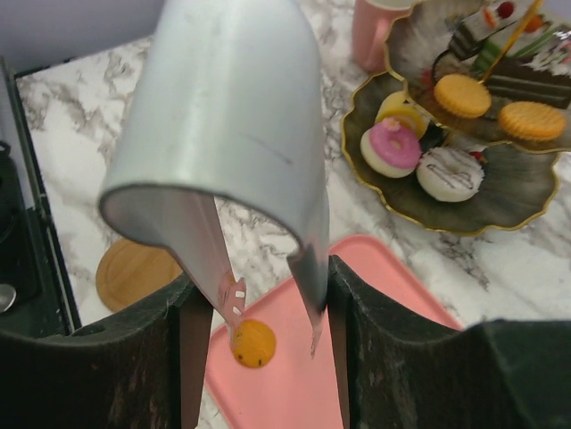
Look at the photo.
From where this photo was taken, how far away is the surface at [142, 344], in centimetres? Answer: 7.0 centimetres or so.
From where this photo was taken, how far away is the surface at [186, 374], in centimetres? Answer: 9.7 centimetres or so.
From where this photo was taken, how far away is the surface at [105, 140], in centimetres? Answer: 44.3 centimetres or so.
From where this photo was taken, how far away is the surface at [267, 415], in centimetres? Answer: 30.4 centimetres or so.
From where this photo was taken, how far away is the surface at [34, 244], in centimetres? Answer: 37.4 centimetres or so.
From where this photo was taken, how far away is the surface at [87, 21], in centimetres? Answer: 52.1 centimetres or so.
